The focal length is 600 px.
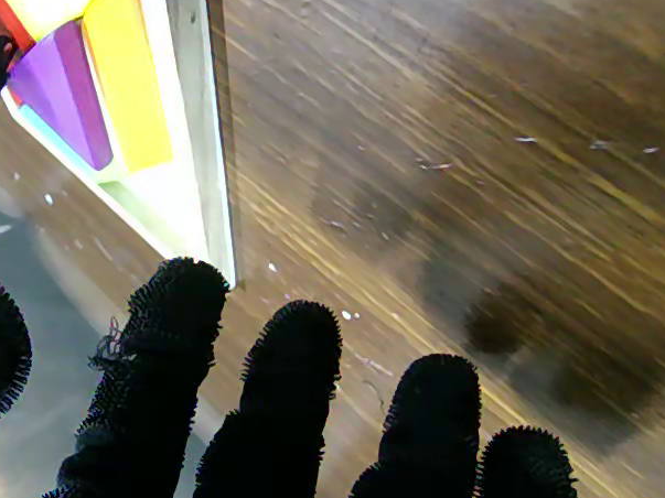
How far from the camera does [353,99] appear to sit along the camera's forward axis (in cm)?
13.0

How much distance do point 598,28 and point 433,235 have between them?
5.9 cm

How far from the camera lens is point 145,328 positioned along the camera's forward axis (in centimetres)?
10.1

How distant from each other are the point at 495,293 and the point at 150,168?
0.426 feet

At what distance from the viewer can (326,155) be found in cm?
14.9

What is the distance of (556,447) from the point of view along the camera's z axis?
11.9cm

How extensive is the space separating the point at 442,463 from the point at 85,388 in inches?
18.21

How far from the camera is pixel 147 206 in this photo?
0.247 m

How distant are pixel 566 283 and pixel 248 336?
7.30 inches

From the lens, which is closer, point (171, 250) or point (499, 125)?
point (499, 125)

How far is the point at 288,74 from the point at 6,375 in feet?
0.300

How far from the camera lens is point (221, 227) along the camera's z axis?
0.704 ft

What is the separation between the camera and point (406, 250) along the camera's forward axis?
6.02 inches

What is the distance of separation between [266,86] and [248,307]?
0.133 metres

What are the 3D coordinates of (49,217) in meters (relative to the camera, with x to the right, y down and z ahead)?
(-0.250, -0.029, 0.497)

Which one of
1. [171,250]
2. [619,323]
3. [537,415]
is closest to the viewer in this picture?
[619,323]

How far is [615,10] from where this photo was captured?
0.088 meters

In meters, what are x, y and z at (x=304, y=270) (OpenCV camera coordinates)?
(-0.010, 0.007, 0.197)

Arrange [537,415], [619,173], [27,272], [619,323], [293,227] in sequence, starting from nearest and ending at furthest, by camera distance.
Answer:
1. [619,173]
2. [619,323]
3. [537,415]
4. [293,227]
5. [27,272]

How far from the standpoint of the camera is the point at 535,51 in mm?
98

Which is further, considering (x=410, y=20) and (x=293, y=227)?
(x=293, y=227)

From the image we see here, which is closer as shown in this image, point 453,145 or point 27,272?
point 453,145

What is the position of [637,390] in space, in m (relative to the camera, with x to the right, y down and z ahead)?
(0.056, 0.027, 0.131)
